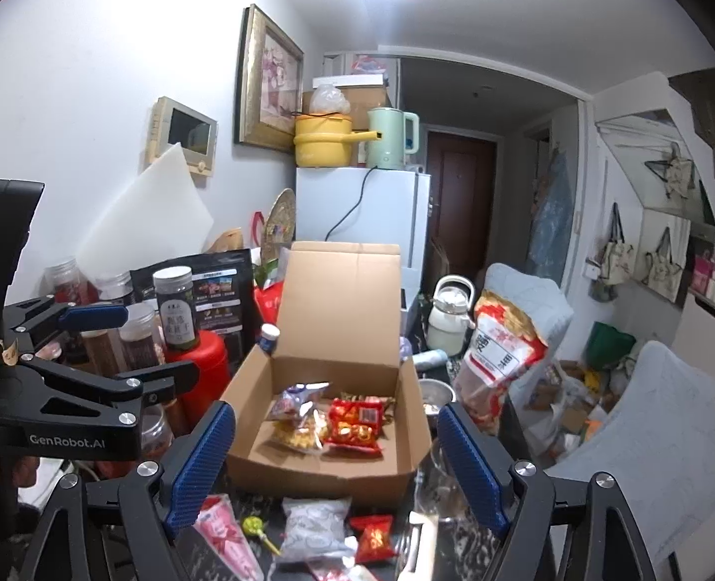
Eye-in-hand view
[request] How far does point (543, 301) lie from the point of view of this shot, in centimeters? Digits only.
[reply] 73.6
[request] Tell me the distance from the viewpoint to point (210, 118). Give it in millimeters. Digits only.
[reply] 660
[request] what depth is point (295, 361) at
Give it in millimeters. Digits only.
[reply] 534
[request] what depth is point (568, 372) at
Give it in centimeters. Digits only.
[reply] 180.5
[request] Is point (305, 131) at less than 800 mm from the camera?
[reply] Nope.
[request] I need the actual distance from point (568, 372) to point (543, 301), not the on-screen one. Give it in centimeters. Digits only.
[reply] 159.0
